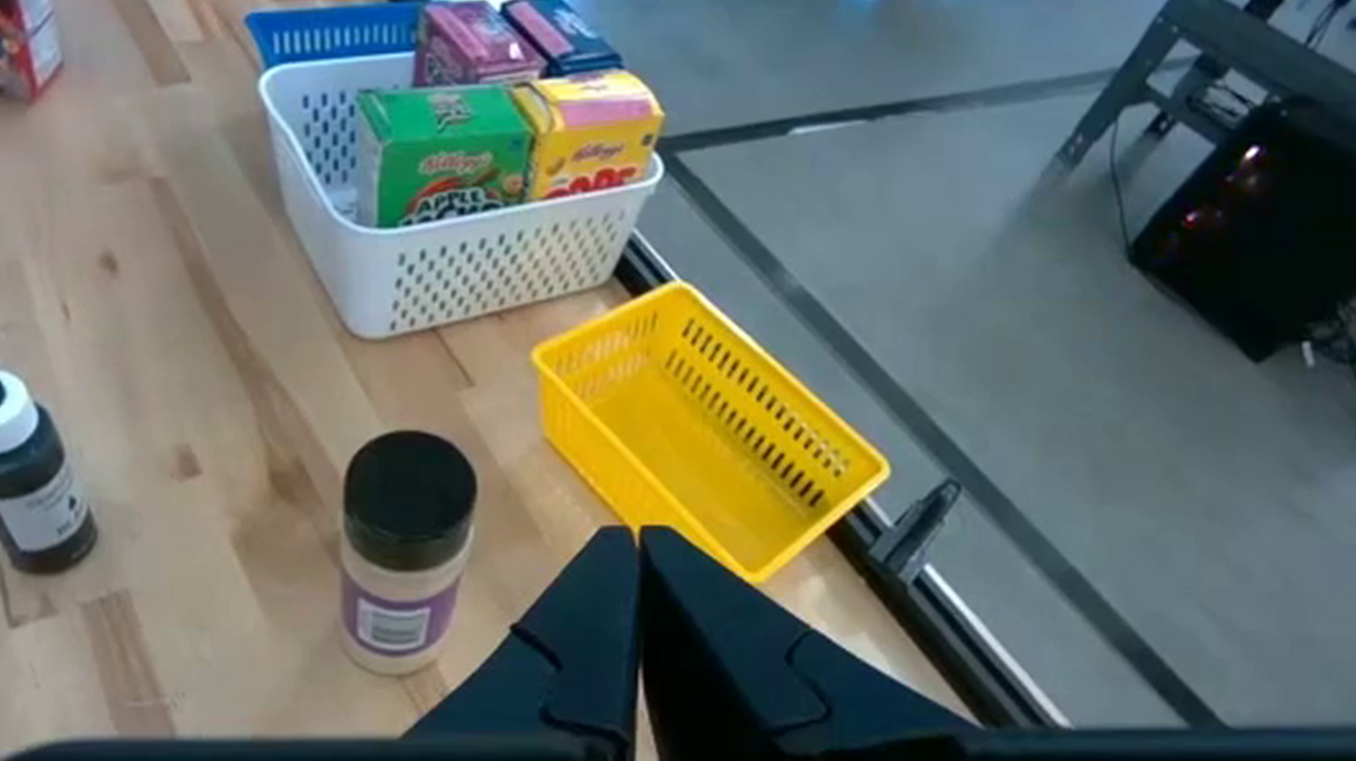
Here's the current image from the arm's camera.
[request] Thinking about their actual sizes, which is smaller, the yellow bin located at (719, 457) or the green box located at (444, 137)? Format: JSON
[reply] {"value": "green box"}
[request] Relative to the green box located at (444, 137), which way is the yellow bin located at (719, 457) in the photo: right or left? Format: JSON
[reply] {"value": "right"}
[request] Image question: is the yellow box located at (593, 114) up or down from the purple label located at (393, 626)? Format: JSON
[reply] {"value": "up"}
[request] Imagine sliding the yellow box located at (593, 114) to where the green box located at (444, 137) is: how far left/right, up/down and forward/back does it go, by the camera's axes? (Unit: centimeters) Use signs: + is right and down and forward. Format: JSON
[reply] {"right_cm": -6.8, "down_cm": 2.3, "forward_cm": -3.3}
